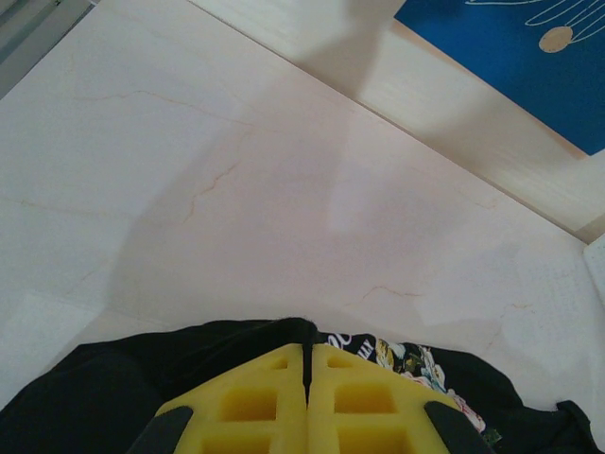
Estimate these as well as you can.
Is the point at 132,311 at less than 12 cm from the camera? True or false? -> False
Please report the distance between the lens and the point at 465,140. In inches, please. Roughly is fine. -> About 24 in
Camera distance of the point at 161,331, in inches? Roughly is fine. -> About 12 in
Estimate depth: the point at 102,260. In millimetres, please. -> About 298 mm
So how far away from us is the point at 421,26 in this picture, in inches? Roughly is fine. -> About 19 in
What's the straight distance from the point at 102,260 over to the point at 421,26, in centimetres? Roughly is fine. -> About 46 cm
